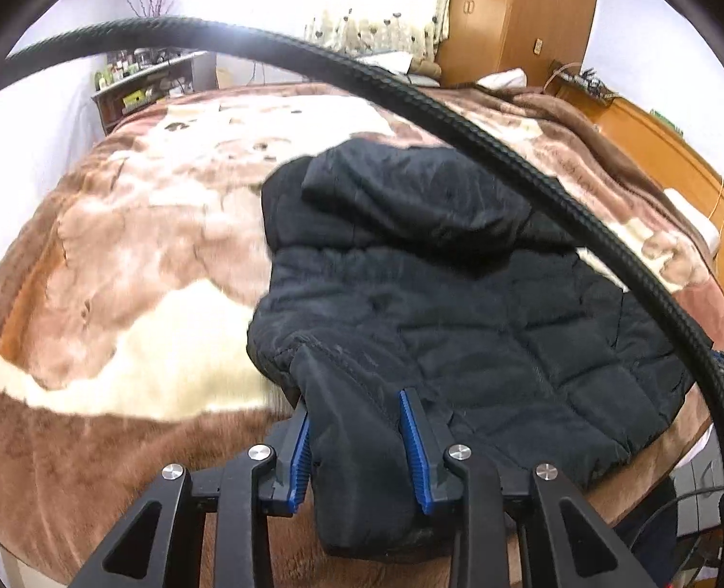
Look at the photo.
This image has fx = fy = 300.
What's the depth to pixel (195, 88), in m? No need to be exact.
about 1.17 m
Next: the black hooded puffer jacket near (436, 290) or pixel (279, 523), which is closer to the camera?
pixel (279, 523)
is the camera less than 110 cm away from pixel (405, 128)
yes
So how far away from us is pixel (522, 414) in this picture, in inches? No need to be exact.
about 8 in
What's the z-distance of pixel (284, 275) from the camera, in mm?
about 298 mm
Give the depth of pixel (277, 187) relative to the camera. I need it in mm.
about 351 mm
